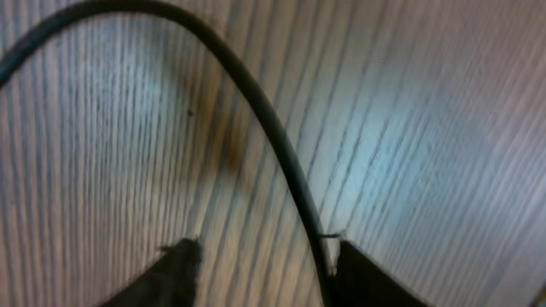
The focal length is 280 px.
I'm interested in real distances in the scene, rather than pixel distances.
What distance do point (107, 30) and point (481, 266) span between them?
0.258 m

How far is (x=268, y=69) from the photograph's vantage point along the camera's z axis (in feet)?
0.403

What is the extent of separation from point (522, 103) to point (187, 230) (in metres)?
0.193

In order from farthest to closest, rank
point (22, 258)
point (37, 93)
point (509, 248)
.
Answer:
point (509, 248), point (22, 258), point (37, 93)

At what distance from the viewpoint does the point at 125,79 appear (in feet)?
0.378

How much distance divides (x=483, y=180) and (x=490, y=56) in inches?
2.82

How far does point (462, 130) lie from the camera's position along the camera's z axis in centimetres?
14.9

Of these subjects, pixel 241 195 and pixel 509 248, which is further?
pixel 509 248

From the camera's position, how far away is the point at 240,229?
5.85 inches

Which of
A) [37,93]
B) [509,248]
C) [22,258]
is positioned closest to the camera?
[37,93]

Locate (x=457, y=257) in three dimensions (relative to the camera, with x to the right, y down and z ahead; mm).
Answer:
(125, 71, 183)

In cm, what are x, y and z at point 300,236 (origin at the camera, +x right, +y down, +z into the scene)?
(1.7, 4.8, 15.6)

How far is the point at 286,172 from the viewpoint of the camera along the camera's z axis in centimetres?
14.1

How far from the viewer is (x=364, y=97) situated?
134 millimetres

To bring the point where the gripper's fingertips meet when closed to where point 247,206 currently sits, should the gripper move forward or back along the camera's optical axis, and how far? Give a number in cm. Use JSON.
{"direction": "forward", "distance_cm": 5.0}

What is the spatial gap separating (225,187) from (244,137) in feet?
0.090

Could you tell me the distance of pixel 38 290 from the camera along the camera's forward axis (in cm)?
14.3

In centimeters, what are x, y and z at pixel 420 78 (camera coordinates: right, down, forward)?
(7.4, -3.6, 13.5)

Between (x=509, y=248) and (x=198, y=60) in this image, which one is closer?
(x=198, y=60)

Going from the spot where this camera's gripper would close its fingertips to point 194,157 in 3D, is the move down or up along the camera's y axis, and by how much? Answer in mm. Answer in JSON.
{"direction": "up", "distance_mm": 32}

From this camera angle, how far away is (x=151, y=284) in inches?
2.44

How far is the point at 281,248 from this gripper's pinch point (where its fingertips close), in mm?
66

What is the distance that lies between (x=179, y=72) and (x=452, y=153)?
0.149 metres

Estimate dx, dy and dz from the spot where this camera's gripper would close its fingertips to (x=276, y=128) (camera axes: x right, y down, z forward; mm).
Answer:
(3, -46, 38)

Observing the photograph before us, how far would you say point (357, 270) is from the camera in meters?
0.071

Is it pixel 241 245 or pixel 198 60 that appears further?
pixel 241 245

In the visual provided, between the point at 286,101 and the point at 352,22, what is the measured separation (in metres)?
0.045
